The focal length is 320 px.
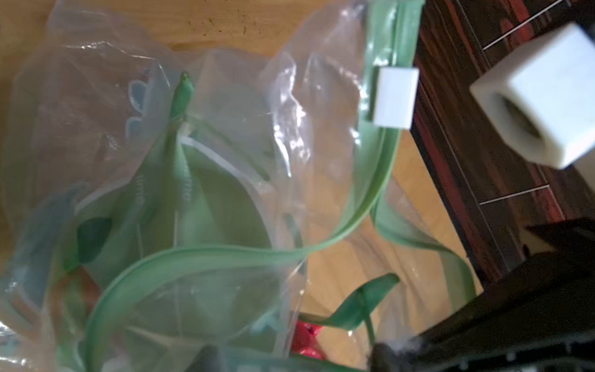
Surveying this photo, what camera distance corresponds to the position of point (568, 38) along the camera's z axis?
0.086m

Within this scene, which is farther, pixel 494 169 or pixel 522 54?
pixel 494 169

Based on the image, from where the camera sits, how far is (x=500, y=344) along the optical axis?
0.355ft

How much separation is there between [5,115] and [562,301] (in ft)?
1.135

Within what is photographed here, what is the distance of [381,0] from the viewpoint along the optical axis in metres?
0.085

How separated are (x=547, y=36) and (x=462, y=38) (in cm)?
52.5

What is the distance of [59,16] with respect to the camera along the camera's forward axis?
27.8 centimetres

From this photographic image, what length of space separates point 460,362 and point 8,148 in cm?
30.8

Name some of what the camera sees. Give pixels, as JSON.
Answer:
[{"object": "red dragon fruit", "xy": [308, 333]}]

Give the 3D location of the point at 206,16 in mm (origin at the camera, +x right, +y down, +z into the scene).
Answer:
(-111, -194, 384)

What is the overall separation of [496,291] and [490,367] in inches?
1.17

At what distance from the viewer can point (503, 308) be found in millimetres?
120

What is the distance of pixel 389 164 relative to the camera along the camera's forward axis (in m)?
0.096

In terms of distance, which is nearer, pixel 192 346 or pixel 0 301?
pixel 192 346

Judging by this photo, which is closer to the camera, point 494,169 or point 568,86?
point 568,86

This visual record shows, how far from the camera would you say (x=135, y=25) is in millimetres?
322

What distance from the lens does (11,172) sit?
23.0 cm

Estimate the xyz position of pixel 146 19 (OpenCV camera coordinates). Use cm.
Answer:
(-16.1, -16.6, 33.2)
